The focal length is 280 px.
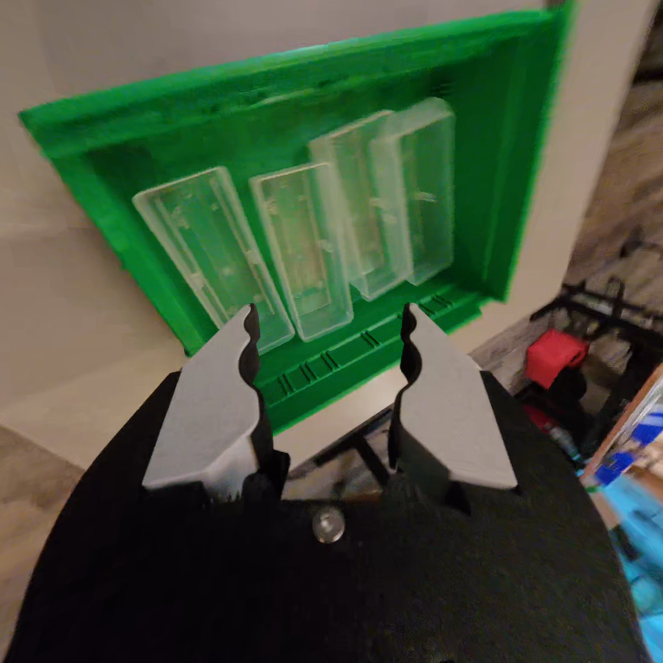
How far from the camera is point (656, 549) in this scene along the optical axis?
4.100 metres

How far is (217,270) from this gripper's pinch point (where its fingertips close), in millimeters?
136

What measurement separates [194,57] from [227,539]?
0.250 meters

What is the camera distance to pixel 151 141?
181mm

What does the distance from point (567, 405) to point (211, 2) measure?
3.247 m

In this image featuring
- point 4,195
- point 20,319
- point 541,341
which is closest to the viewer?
point 4,195

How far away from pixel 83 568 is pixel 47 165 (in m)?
0.225

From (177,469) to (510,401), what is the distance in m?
0.087

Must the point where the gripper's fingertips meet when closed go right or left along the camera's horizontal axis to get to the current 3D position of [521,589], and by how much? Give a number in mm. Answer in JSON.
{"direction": "right", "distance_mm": 28}

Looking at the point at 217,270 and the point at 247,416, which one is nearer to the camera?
the point at 247,416

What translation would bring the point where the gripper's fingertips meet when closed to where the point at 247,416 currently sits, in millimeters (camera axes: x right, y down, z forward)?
(-23, 37, -79)

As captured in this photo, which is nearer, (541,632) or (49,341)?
(541,632)

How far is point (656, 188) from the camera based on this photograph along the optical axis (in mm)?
1932

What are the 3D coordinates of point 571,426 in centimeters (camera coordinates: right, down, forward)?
(214.9, 85.6, 249.3)

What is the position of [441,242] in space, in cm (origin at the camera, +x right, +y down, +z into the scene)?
(11.8, -9.6, 30.0)

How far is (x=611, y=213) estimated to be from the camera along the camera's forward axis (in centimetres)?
182.1

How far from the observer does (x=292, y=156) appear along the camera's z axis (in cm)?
22.2

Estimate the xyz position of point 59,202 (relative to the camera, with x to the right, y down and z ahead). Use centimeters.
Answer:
(-17.3, -8.2, 17.7)

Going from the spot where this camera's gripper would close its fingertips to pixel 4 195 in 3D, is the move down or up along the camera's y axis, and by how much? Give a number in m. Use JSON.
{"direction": "up", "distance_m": 0.066}

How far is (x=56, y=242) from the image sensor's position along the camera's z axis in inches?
7.31

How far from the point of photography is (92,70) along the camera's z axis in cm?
15.7

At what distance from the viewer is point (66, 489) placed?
3.322 ft

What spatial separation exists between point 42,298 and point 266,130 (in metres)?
0.201

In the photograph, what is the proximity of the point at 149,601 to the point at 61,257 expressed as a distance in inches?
9.26

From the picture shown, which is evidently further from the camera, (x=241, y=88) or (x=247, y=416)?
(x=241, y=88)

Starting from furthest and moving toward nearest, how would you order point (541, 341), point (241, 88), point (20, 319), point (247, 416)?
point (541, 341) → point (20, 319) → point (241, 88) → point (247, 416)

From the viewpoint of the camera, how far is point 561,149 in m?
0.359
